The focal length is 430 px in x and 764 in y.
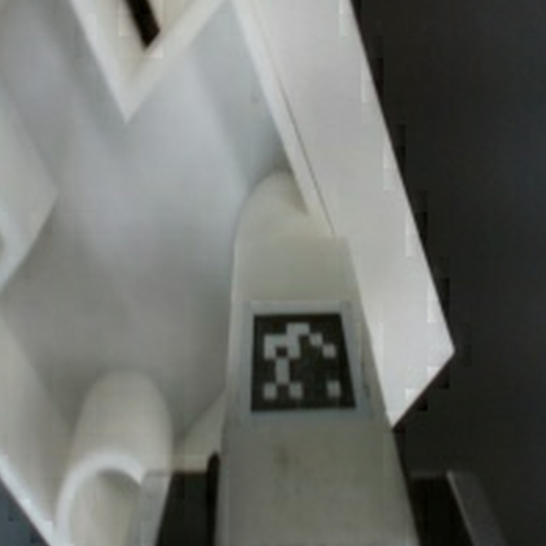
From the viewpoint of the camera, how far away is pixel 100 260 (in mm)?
144

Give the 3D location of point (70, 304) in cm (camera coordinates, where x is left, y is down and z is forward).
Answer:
(6.7, 0.6, 14.6)

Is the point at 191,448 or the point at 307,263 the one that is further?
the point at 191,448

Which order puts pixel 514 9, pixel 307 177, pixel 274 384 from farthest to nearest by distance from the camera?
pixel 514 9 > pixel 307 177 > pixel 274 384

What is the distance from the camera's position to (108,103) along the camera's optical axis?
133 millimetres

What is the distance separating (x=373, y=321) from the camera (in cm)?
13.1

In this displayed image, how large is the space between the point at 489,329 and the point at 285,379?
12.5cm

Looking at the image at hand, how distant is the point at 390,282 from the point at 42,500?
0.11 metres

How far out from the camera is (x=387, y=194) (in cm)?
12.2

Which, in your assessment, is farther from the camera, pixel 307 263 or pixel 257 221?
pixel 257 221

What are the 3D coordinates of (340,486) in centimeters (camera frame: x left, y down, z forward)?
(-1.1, 1.9, 6.8)

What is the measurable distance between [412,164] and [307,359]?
0.287ft

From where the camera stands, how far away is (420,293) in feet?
0.43

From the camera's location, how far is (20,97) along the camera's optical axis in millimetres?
130

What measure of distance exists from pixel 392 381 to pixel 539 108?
79 mm

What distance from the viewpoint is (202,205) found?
0.14 m

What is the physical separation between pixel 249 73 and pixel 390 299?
0.191 feet

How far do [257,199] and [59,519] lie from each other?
8.2 cm

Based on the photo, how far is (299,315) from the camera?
0.293 feet

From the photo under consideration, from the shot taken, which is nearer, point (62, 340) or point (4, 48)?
point (4, 48)

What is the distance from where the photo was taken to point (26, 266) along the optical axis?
5.58 inches

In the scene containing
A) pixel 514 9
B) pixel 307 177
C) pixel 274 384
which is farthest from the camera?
pixel 514 9

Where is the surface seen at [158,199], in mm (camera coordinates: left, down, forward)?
(37, -13, 142)
